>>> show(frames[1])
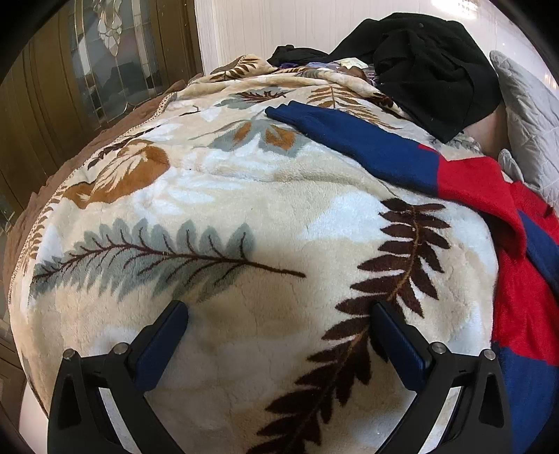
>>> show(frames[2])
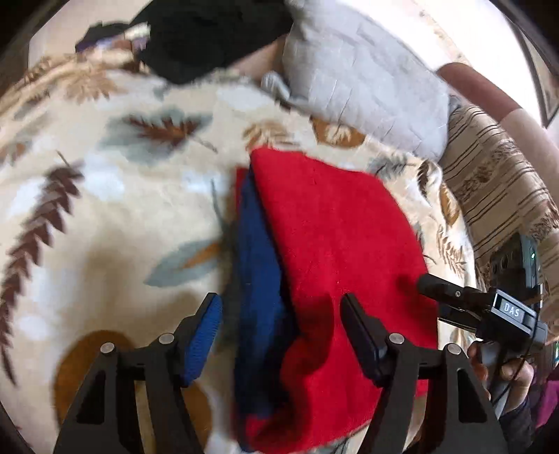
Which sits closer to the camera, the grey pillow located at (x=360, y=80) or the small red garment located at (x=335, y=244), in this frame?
In the comparison between the grey pillow located at (x=360, y=80) and the small red garment located at (x=335, y=244), the closer to the camera is the small red garment.

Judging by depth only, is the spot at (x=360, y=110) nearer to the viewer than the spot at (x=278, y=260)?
No.

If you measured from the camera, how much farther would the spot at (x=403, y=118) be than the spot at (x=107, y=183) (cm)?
The spot at (x=403, y=118) is more remote from the camera than the spot at (x=107, y=183) by 25.5 cm.

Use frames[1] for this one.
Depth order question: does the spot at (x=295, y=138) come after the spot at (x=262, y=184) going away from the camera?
Yes.

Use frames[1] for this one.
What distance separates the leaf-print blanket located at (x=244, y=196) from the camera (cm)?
The range from the camera to the leaf-print blanket located at (x=244, y=196) is 16.0 cm.

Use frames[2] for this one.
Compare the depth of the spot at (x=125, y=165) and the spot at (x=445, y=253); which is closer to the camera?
Of the spot at (x=125, y=165) and the spot at (x=445, y=253), the shallower in depth is the spot at (x=125, y=165).

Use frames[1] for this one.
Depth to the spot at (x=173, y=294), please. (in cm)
Looking through the camera, the spot at (x=173, y=294) is about 10.8 cm away.

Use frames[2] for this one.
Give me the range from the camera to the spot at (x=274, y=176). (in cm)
The spot at (x=274, y=176) has a depth from the camera of 16.9 cm.

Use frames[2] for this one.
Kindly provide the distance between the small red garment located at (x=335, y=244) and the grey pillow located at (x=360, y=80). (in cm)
A straight line from the small red garment located at (x=335, y=244) to the grey pillow located at (x=360, y=80) would be 39.8 cm long.

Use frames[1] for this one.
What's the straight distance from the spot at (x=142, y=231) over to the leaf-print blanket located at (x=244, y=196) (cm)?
Straight-line distance, the spot at (x=142, y=231) to the leaf-print blanket located at (x=244, y=196): 8.1 cm.

